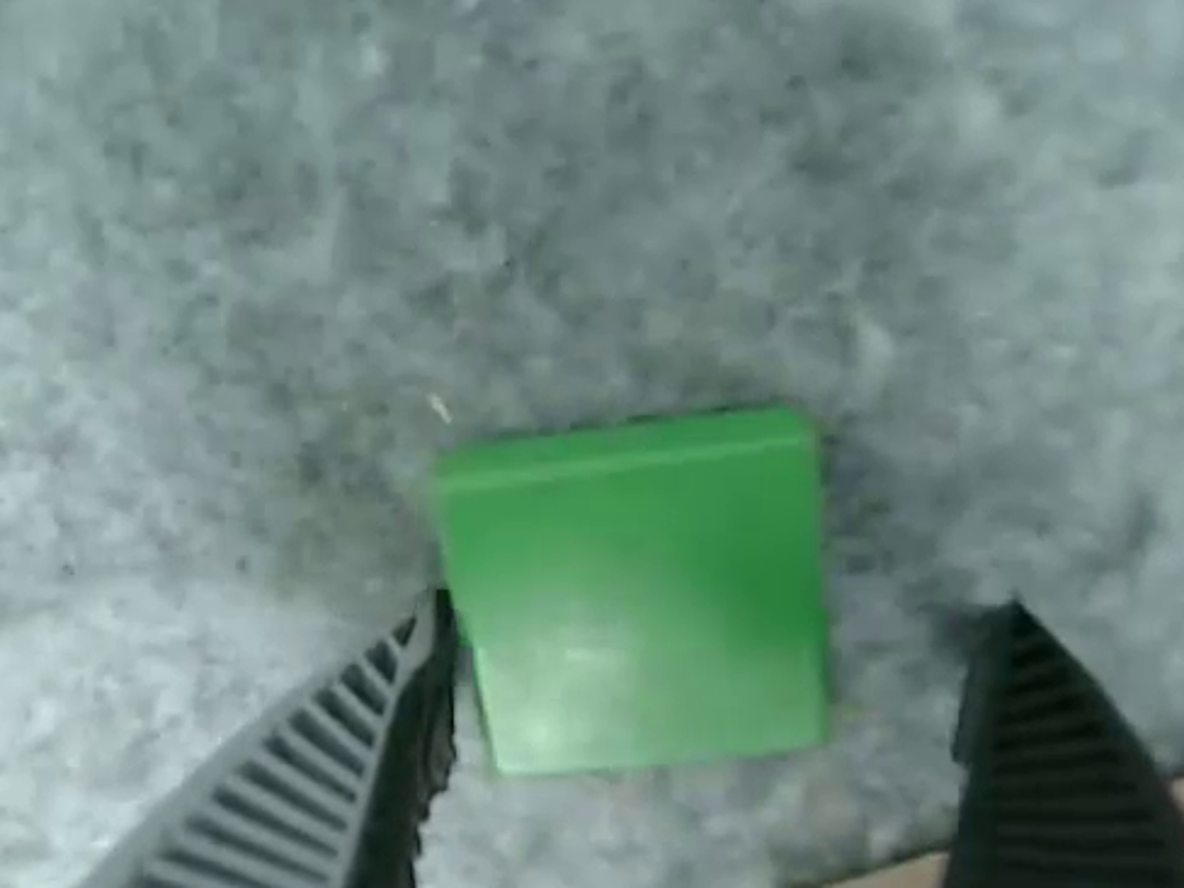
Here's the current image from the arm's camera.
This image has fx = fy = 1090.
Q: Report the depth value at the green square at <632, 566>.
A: Approx. 10.6 centimetres.
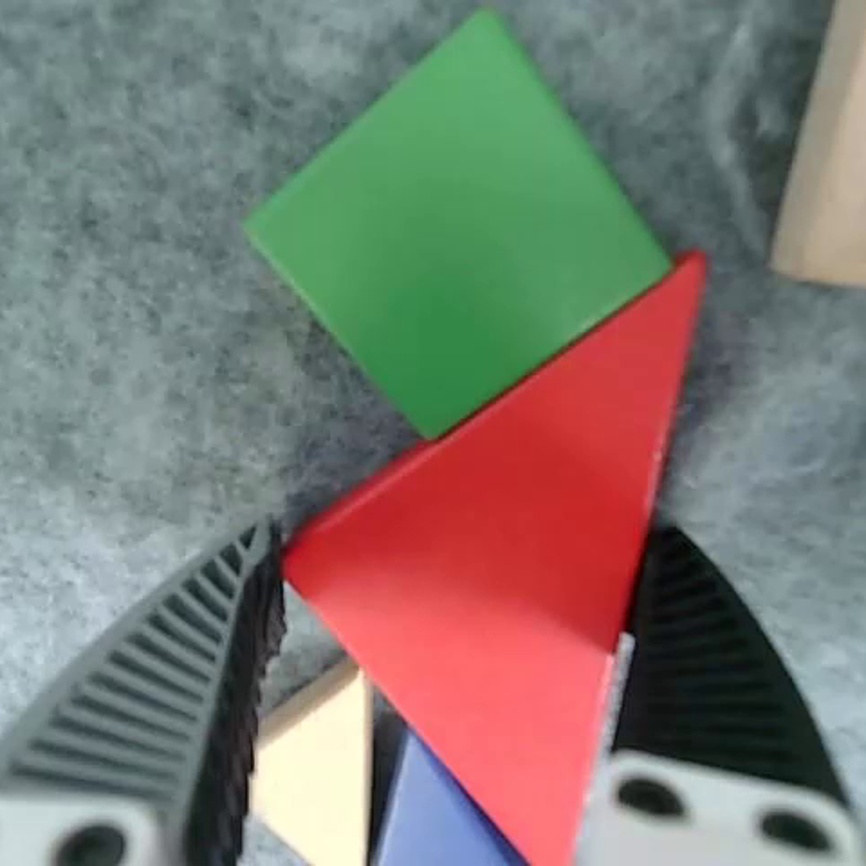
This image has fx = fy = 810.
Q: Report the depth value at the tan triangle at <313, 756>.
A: Approx. 13.6 centimetres.
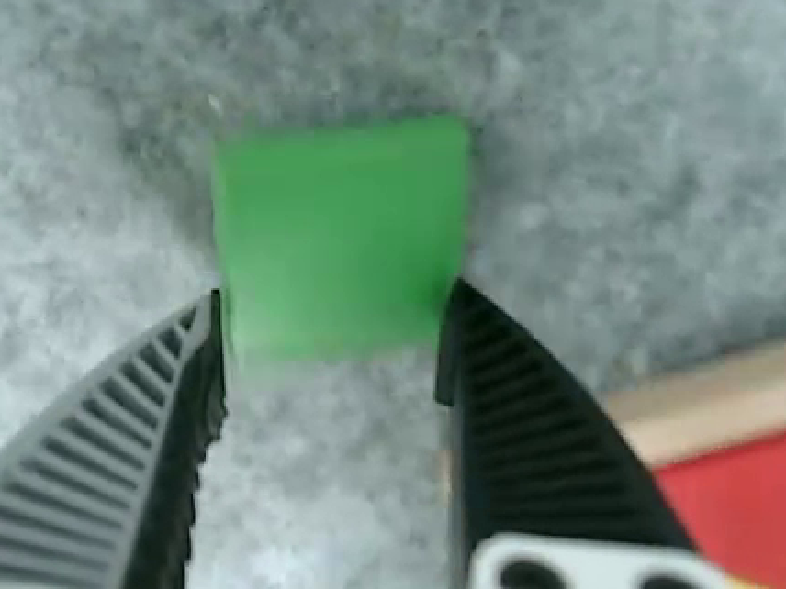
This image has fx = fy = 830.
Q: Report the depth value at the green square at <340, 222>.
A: Approx. 11.6 centimetres.
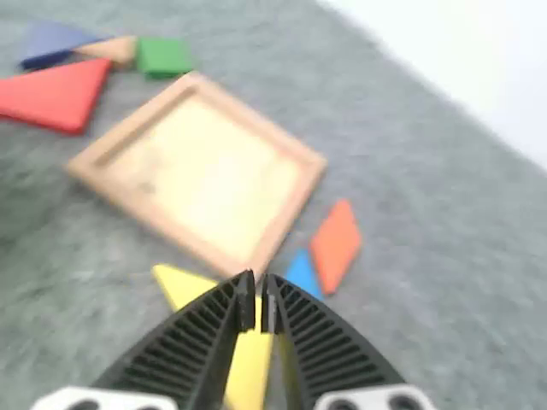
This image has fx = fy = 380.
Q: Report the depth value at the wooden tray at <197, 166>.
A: Approx. 24.5 centimetres.
